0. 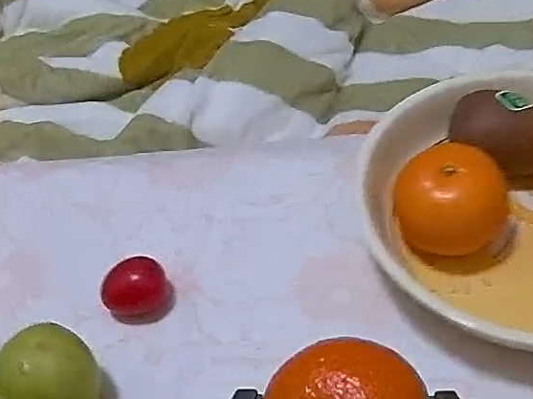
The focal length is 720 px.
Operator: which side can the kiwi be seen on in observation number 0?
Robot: right
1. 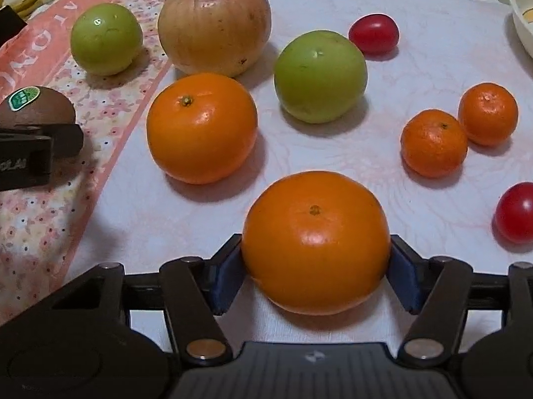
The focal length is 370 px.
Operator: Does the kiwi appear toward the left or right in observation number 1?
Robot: left
